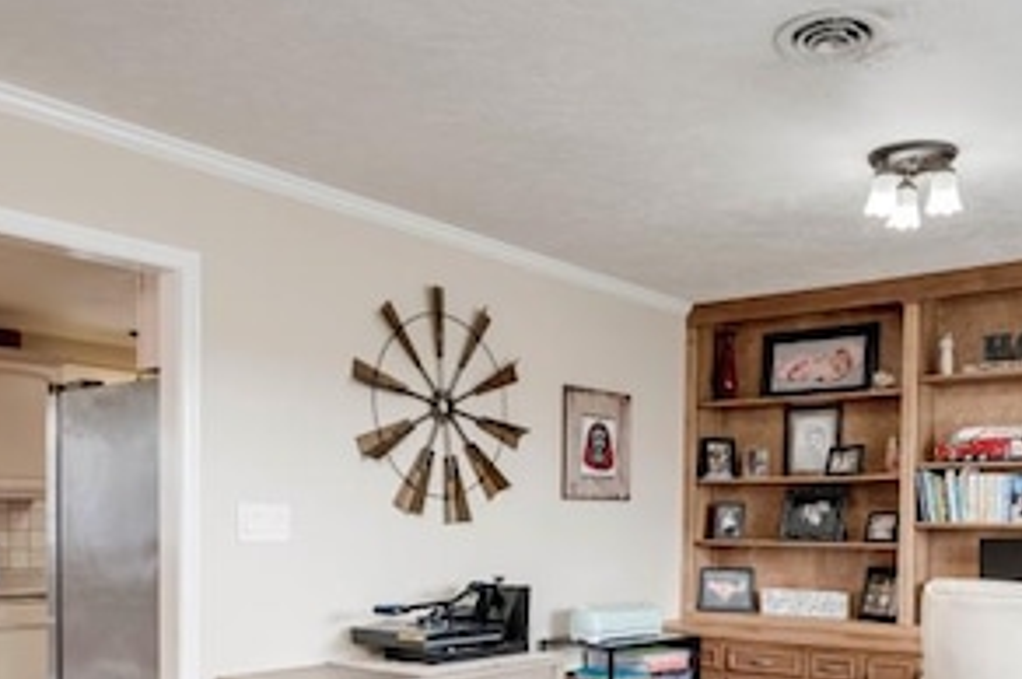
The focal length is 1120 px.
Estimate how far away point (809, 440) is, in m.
5.527
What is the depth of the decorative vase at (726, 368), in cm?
576.0
